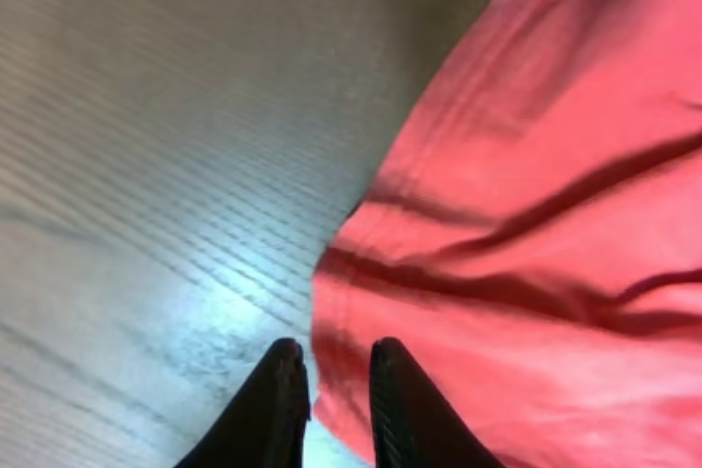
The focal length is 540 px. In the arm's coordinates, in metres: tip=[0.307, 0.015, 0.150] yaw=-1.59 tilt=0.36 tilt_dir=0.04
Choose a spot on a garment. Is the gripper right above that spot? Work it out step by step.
Garment: pixel (594, 243)
Where the gripper would land: (343, 214)
Error right in the picture ~ 0.119 m
Error up in the picture ~ -0.012 m
Picture right, in the arm's axes = (cos(yaw), sin(yaw)) = (cos(-1.59), sin(-1.59)) = (-0.019, -1.000)
Picture up, in the arm's axes = (-sin(yaw), cos(yaw)) = (1.000, -0.019)
Move = error right * picture right + error up * picture up = 0.119 * (-0.019, -1.000) + (-0.012) * (1.000, -0.019) = (-0.014, -0.119) m
New position = tip + move = (0.307, 0.015) + (-0.014, -0.119) = (0.293, -0.104) m
Length of the move = sqrt((-0.014)**2 + (-0.119)**2) = 0.120 m
Lined up (within 0.02 m)? 0.120 >= 0.02, so no
